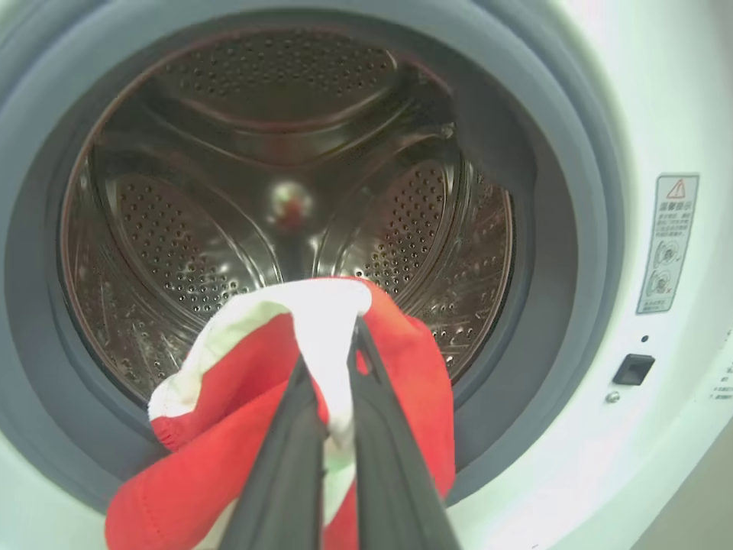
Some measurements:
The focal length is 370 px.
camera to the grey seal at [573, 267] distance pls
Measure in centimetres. Approx. 20.7 cm
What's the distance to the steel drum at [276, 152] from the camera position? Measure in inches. Approx. 19.2 in
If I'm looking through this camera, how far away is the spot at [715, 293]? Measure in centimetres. Approx. 22.6 cm
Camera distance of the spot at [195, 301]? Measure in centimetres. Approx. 53.7 cm
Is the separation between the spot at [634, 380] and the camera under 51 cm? Yep
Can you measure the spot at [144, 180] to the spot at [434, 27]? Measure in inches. Approx. 18.0 in
